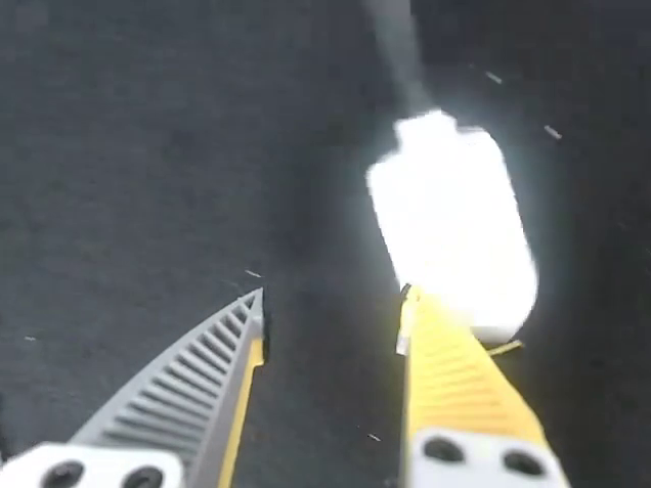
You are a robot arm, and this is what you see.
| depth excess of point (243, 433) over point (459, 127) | 3 cm |
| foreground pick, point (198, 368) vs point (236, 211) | point (198, 368) |
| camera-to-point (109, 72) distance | 12 cm |
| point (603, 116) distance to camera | 13 cm |
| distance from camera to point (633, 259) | 14 cm |
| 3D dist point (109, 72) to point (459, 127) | 9 cm |
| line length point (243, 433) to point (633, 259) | 13 cm |
